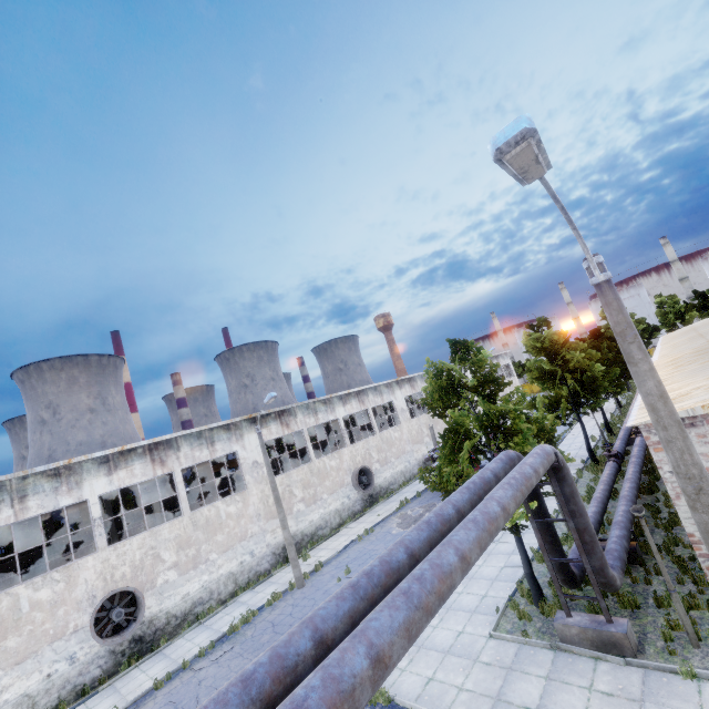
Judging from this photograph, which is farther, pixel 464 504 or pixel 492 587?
pixel 492 587

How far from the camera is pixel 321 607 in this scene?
5078 millimetres

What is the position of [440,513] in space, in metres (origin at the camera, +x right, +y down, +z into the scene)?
(1.80, 3.33, 7.42)

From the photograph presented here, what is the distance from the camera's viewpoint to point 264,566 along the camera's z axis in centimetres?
2247

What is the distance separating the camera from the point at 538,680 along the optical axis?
29.8 ft

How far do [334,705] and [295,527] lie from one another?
23.4m

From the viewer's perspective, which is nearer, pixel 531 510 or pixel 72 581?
pixel 531 510

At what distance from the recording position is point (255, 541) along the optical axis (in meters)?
22.6

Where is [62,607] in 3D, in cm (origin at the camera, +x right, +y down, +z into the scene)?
(-1306, 1132, 1586)

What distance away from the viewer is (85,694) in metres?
15.4

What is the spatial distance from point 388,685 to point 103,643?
45.0 feet

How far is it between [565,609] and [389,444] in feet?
80.7

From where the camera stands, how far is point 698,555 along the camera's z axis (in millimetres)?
9922

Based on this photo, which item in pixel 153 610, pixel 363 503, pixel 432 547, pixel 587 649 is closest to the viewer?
pixel 432 547

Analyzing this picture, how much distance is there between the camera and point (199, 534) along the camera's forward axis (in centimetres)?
2059

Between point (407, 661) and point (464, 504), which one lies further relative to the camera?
point (407, 661)

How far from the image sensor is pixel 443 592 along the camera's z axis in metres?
5.05

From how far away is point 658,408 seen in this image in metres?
4.97

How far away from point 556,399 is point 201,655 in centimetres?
2451

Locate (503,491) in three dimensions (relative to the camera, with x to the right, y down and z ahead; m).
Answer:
(3.15, 2.89, 7.49)

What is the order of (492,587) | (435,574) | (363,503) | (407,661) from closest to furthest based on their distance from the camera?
(435,574), (407,661), (492,587), (363,503)

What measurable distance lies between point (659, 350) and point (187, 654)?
3737 cm

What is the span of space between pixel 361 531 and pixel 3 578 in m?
26.5
